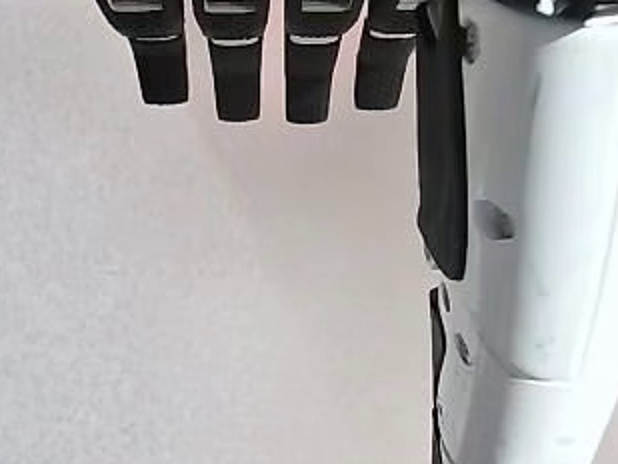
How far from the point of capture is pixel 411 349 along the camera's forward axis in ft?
3.485

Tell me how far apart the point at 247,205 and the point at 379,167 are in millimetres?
327

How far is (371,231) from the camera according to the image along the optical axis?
1084mm

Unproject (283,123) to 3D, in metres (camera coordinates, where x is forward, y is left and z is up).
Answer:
(1.009, 0.040, 0.171)

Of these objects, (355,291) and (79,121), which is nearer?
(79,121)

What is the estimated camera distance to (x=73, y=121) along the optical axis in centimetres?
73.7

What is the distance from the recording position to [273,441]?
0.825 meters

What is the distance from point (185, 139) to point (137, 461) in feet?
1.290

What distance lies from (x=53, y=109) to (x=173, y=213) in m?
0.191

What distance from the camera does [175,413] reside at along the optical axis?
740mm

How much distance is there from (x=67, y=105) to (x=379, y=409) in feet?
1.959

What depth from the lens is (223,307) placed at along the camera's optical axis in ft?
2.720

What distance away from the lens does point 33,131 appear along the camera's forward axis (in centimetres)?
69.6

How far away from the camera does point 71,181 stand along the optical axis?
71.6cm

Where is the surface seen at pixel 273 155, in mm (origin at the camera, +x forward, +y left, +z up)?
(974, 54, 117)

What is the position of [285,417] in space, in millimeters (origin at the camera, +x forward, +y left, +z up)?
(849, 31, -230)

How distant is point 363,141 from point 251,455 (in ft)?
1.863

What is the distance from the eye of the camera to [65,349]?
66.8 centimetres

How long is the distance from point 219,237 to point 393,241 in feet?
1.199
